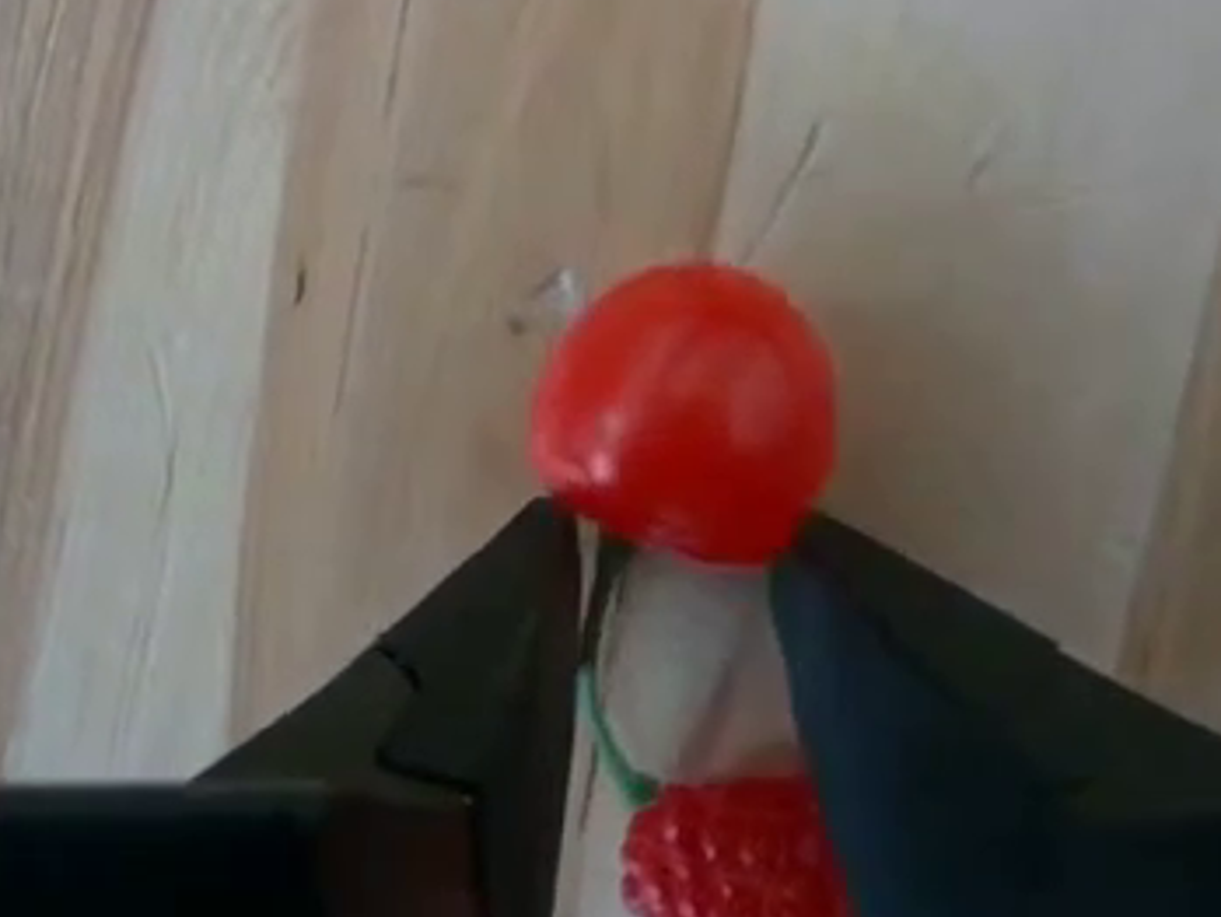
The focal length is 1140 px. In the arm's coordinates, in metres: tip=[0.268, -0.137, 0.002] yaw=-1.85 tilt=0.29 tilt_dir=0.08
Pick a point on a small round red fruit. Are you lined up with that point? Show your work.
Small round red fruit: at (683, 411)
Spot straight below the gripper: (681, 551)
Offset right in the image ≈ 0.001 m
Offset up in the image ≈ 0.016 m
Image right, in the arm's axes = (cos(yaw), sin(yaw)) = (cos(-1.85), sin(-1.85)) = (-0.276, -0.961)
Image up, in the arm's axes = (-sin(yaw), cos(yaw)) = (0.961, -0.276)
Move = offset right × image right + offset up × image up = 0.001 × (-0.276, -0.961) + 0.016 × (0.961, -0.276) = (0.015, -0.005) m
Goal = tip + move = (0.268, -0.137) + (0.015, -0.005) = (0.283, -0.142) m
Distance to move = √(0.015² + (-0.005)²) = 0.016 m
Lined up (within 0.02 m)? 0.016 < 0.02, so yes
